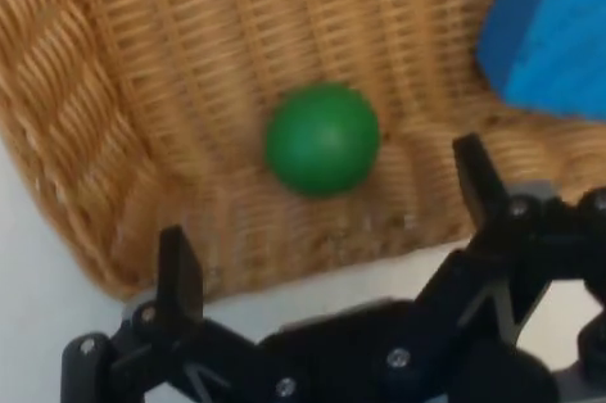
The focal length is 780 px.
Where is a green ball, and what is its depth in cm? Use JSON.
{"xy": [324, 132], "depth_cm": 29.7}
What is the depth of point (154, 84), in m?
0.32
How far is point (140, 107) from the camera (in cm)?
32.4
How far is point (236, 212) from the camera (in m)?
0.33
